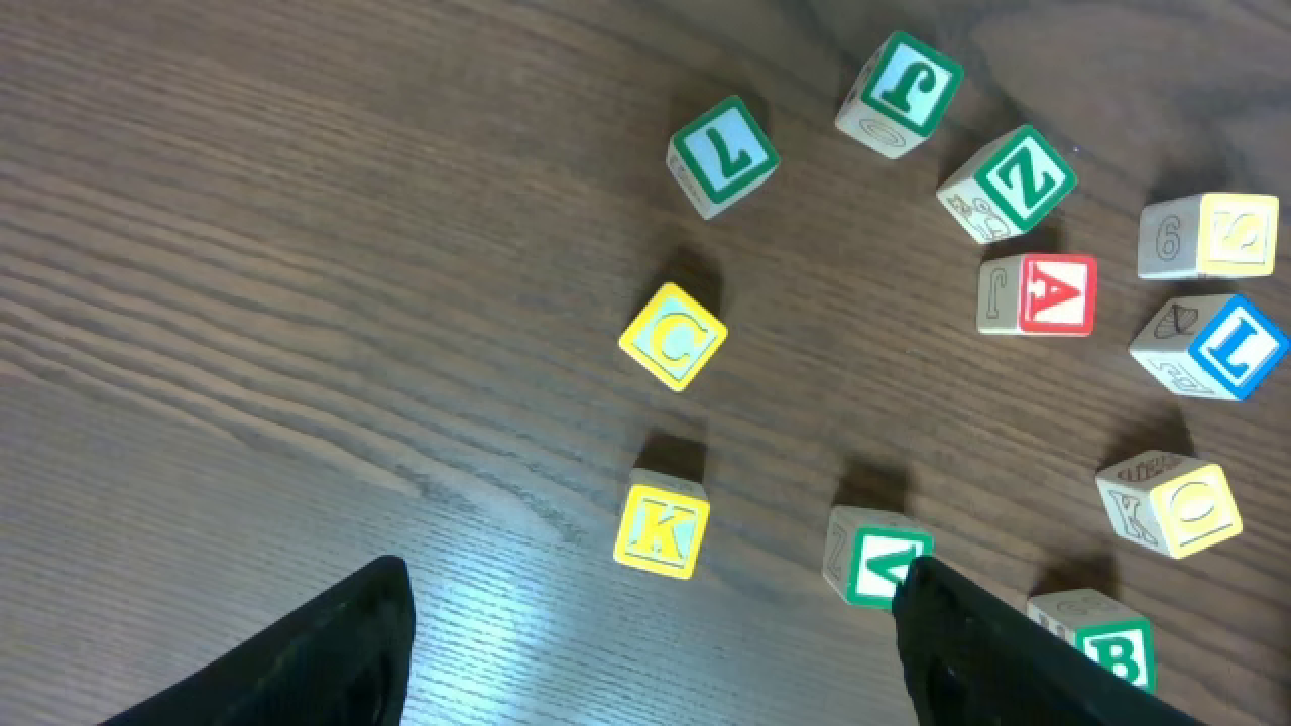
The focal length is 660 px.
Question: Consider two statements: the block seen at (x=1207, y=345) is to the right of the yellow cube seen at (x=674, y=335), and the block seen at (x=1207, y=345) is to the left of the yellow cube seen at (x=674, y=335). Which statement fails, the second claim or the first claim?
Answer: the second claim

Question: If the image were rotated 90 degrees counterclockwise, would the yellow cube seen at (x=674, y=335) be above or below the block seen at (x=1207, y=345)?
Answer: below

